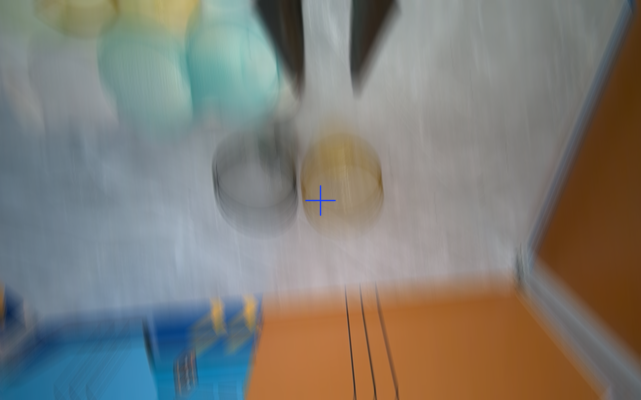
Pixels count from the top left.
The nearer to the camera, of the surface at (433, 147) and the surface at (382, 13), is the surface at (382, 13).
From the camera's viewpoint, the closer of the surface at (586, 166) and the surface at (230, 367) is the surface at (586, 166).
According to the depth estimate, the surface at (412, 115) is 0.337 m from the camera.
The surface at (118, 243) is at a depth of 0.452 m.
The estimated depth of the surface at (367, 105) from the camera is 0.331 m.
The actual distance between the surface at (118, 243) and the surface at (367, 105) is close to 0.511 m.
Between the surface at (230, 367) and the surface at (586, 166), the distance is 0.742 m.
